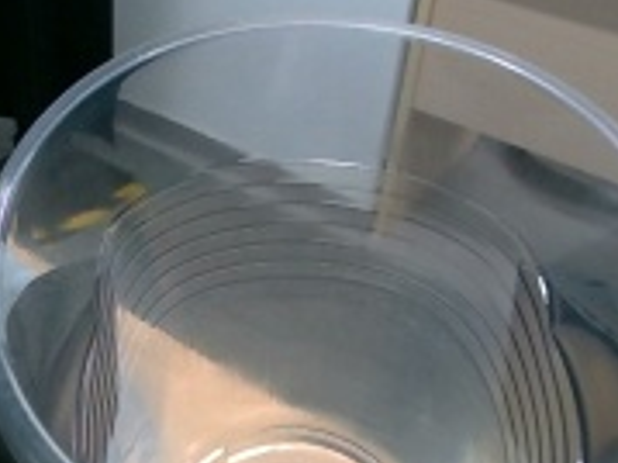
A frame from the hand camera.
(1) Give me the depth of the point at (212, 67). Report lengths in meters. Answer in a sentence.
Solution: The depth is 0.101 metres.
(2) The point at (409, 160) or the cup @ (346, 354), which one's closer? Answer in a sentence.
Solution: It looks like the point at (409, 160) is nearer.
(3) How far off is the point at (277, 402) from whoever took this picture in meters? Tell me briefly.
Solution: Close to 0.165 metres.
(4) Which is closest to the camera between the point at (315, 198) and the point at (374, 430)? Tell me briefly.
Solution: The point at (315, 198), it seems.
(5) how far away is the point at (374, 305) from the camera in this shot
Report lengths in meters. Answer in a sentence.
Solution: I'd say 0.149 metres.
